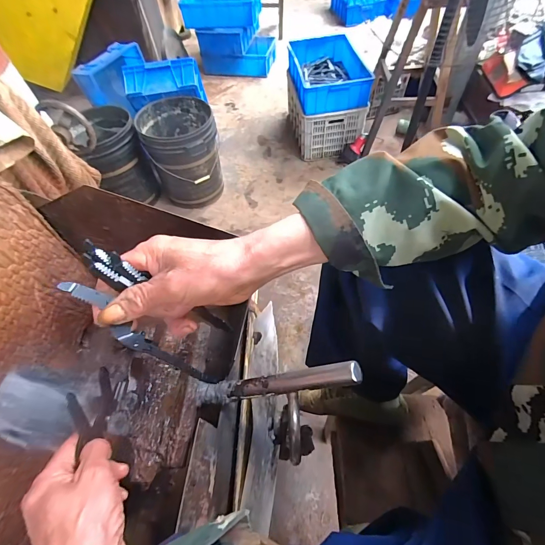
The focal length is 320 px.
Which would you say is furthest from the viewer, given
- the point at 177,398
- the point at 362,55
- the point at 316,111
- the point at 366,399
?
the point at 362,55

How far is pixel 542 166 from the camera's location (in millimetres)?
229

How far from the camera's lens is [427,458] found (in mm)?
619

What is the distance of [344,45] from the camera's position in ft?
6.350

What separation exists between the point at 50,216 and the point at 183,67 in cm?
152.7

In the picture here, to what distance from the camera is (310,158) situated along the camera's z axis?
1975 millimetres

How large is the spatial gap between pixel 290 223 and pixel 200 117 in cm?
169.1

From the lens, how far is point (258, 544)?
8.83 inches

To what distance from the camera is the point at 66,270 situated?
48.1cm

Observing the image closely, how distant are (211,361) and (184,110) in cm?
158.7

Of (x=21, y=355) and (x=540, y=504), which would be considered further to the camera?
(x=21, y=355)

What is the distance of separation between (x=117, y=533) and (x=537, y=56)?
1893 millimetres

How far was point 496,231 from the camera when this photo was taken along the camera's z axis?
0.915 feet

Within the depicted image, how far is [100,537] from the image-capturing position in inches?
8.44

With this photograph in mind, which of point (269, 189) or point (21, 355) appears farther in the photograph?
point (269, 189)

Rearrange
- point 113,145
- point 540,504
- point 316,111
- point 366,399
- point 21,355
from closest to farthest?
point 540,504 → point 21,355 → point 366,399 → point 113,145 → point 316,111

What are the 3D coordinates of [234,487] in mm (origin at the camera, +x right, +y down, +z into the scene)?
(-43, 243, 359)

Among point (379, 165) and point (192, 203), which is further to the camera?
point (192, 203)

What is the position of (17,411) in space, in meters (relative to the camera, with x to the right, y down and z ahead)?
(-0.289, 0.158, 0.365)

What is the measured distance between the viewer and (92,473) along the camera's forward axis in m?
0.247

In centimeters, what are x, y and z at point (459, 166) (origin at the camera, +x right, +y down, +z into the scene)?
(15.9, -9.0, 27.2)

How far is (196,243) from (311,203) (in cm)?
10.6

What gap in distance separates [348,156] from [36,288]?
6.057 ft
